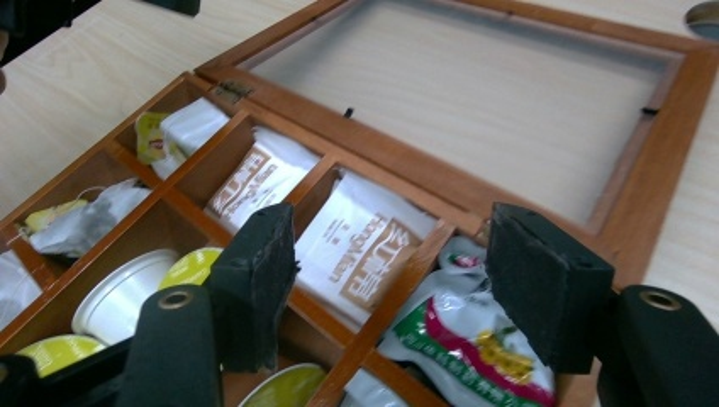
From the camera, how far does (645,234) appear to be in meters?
0.137

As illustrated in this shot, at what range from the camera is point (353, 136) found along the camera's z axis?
0.596 ft

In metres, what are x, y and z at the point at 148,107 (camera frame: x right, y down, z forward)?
(-0.125, -0.058, 0.219)

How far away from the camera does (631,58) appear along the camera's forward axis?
0.232 meters

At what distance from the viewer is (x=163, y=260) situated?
17.6cm

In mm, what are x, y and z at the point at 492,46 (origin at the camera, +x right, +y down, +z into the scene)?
(98, -115, 267)

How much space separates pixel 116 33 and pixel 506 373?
0.458 m

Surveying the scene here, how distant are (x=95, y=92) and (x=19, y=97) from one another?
0.271 ft

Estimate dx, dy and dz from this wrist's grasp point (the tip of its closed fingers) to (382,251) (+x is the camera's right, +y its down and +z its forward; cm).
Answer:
(0.1, 1.2, 4.5)

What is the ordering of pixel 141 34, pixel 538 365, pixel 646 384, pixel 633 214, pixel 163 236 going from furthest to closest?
pixel 141 34 > pixel 163 236 > pixel 633 214 > pixel 538 365 > pixel 646 384

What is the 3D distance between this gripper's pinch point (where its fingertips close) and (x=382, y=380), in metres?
0.050

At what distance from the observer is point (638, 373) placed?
54 millimetres

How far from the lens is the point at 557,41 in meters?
0.257

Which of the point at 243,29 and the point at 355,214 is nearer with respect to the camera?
the point at 355,214

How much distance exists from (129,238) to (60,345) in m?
0.054

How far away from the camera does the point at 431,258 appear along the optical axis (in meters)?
0.139

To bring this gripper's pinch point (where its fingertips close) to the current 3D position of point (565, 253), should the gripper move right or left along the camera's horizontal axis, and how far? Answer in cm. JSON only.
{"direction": "right", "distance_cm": 3.1}

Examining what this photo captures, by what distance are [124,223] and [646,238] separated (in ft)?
0.733

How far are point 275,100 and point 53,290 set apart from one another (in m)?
0.139

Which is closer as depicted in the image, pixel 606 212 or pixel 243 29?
pixel 606 212

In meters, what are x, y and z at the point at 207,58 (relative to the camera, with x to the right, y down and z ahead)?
(-0.134, -0.130, 0.326)

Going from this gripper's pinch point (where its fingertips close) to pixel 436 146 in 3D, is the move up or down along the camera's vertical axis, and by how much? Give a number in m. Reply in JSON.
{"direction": "up", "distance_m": 0.044}

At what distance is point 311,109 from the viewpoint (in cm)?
19.8

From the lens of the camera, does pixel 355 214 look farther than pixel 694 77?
No

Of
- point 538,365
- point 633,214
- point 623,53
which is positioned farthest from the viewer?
point 623,53

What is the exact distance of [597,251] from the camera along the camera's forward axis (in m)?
0.133

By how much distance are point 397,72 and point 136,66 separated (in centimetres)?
24.8
